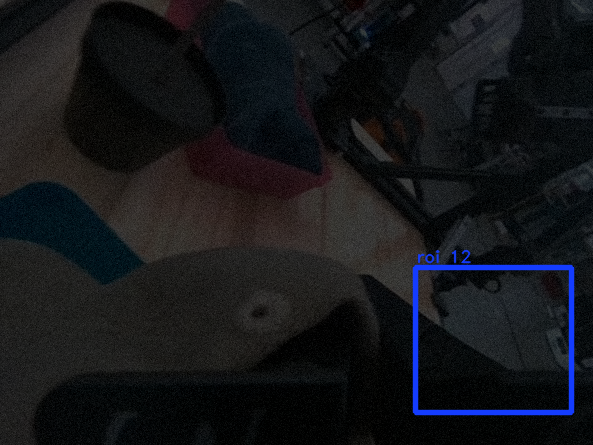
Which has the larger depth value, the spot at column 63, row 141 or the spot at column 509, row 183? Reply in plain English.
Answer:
The spot at column 509, row 183, I'd say.
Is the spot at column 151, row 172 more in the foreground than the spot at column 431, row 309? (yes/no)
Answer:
yes
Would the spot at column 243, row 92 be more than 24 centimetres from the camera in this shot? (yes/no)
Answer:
yes
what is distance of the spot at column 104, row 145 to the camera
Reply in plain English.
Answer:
Roughly 34.1 centimetres.
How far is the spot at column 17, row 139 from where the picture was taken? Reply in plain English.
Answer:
31.7 centimetres or so.
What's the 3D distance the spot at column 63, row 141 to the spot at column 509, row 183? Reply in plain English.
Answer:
My estimate is 77.0 centimetres.
